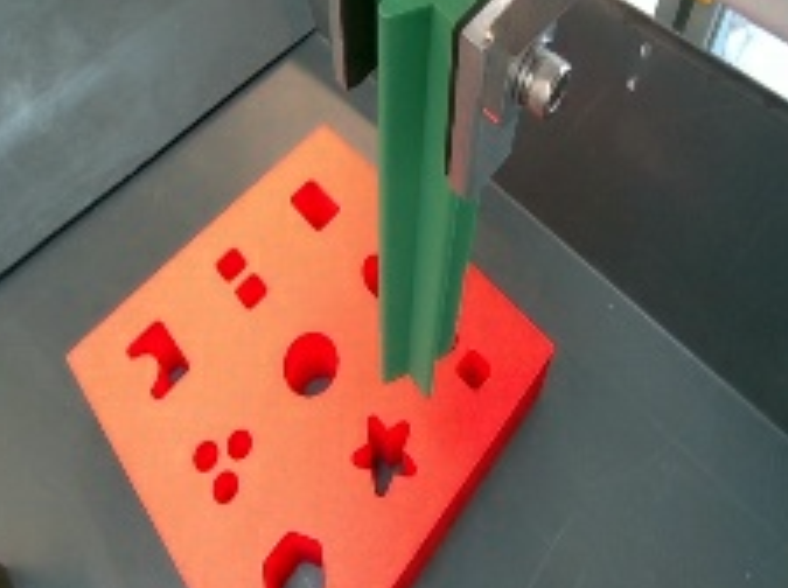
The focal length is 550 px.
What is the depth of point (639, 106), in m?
0.368
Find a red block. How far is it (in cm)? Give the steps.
Location: (243, 397)
Opposite edges: (159, 273), (432, 545)
Span in the image = √((432 - 159)² + (545 - 273)²) = 385 px
Physical span ≈ 23.0 cm
Distance from the camera = focal length × physical span / span in the image = 550 × 23.0 / 385 = 32.9 cm
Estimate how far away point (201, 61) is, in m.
0.528
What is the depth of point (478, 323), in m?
0.364
